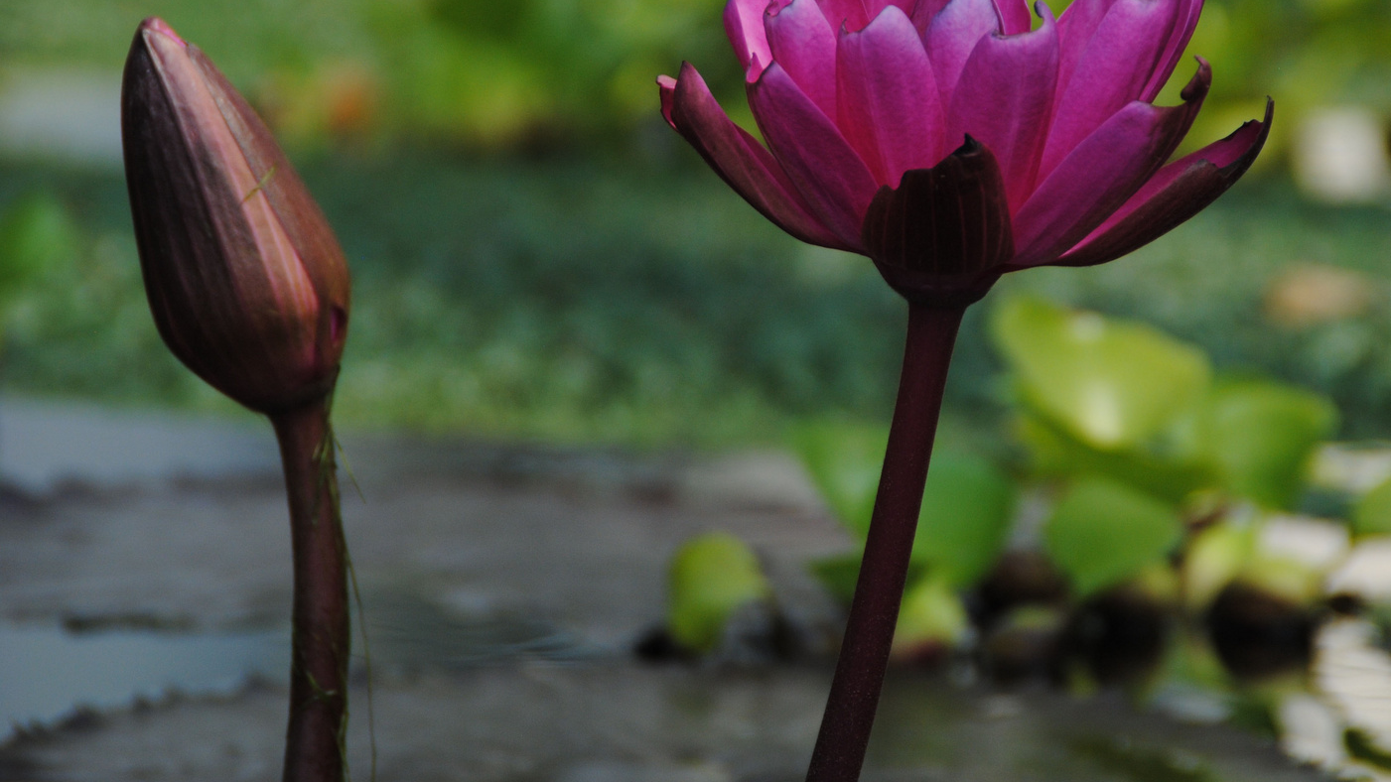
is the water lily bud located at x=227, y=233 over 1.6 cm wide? Yes.
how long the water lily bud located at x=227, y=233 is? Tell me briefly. Best guess, 8.1 cm.
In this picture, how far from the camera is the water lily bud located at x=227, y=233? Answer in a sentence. I'd say 50.8 cm.
